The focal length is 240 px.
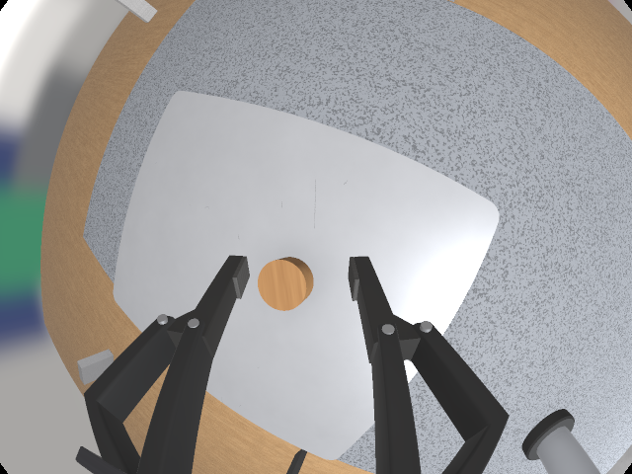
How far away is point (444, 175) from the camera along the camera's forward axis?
19.8cm

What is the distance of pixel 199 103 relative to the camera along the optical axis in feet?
0.85

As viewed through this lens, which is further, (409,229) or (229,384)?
(229,384)

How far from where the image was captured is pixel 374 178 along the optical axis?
211mm

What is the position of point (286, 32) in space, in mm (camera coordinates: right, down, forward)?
(-38, -266, 233)

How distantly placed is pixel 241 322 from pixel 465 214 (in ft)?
0.83

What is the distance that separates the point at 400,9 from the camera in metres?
0.20

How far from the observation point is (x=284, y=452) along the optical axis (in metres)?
1.14

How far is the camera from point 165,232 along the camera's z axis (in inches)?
10.77

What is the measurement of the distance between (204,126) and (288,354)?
0.929 ft

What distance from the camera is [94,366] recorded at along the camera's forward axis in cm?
132.7

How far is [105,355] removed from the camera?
1.49 m

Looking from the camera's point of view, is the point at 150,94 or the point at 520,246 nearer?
the point at 520,246

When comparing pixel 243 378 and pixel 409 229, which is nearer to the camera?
pixel 409 229

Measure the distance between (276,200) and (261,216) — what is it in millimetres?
22

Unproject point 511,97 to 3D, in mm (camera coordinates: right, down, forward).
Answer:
(215, -154, 173)
